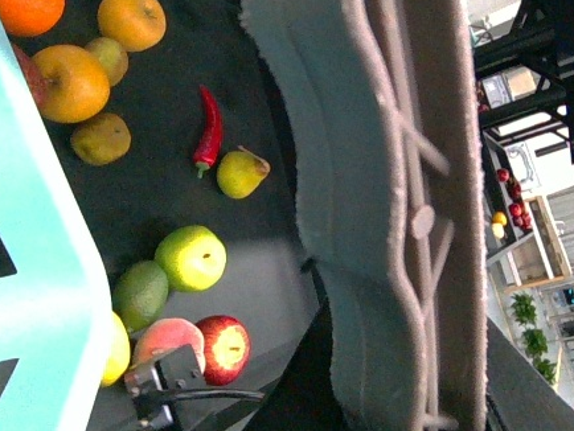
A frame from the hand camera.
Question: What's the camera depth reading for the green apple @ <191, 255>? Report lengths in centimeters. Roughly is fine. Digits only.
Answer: 62

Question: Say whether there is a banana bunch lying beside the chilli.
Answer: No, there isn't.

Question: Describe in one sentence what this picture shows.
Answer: A camera on a gripper looks down at assorted fruit and a chilli on a dark surface, with part of a pale turquoise object at the left and a room in the background.

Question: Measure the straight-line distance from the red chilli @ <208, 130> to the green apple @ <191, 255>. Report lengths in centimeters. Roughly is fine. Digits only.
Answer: 24

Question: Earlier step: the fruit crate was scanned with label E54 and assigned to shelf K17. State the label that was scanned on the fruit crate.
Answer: E54

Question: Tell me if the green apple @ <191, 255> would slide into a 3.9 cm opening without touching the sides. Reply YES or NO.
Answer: NO

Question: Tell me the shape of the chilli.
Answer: Long, thin and tapered

